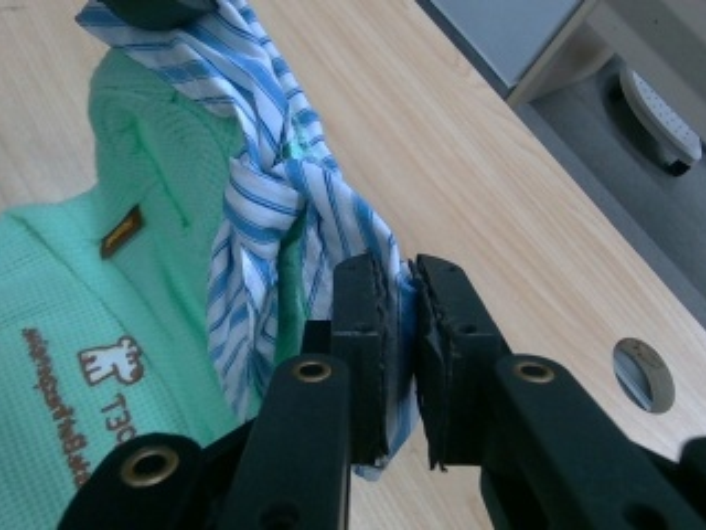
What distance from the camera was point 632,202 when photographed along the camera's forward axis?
1.333 metres

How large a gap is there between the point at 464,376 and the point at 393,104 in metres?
0.302

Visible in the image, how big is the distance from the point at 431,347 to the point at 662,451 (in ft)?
0.918

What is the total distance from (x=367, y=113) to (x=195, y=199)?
0.210 meters

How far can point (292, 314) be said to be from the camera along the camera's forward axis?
103 millimetres

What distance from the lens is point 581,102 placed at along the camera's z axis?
1.494 meters

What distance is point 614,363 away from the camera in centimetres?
30.2

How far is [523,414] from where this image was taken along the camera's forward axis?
0.197ft

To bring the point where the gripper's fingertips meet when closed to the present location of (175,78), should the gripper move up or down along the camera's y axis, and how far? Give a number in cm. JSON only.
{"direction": "up", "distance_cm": 4.9}

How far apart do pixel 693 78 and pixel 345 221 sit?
1280 mm

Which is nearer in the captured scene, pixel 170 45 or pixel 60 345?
pixel 170 45

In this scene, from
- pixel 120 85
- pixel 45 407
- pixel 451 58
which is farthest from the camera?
pixel 451 58

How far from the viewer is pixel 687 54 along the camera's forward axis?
1036 mm

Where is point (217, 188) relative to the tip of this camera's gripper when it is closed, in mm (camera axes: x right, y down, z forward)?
(-47, -27, 20)

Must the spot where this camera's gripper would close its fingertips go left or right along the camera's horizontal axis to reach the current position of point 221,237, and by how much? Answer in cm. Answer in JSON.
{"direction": "left", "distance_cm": 3.7}

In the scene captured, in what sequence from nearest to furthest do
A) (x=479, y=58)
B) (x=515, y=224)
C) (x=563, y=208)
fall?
1. (x=515, y=224)
2. (x=563, y=208)
3. (x=479, y=58)

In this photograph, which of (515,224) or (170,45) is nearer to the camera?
(170,45)

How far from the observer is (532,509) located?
0.061 metres

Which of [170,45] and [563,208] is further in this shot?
[563,208]

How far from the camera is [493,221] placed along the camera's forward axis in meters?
0.323

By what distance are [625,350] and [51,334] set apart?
0.325m

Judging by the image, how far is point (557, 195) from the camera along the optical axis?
14.22 inches

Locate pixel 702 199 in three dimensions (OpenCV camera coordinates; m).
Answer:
(1.081, -0.202, 1.468)

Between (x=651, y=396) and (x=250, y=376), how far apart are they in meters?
0.293

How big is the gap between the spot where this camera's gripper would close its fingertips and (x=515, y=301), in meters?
0.206

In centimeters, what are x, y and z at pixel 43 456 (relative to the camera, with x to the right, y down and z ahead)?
(-11.6, 7.1, 17.8)

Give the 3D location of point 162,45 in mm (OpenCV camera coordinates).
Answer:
(-43, -50, 108)
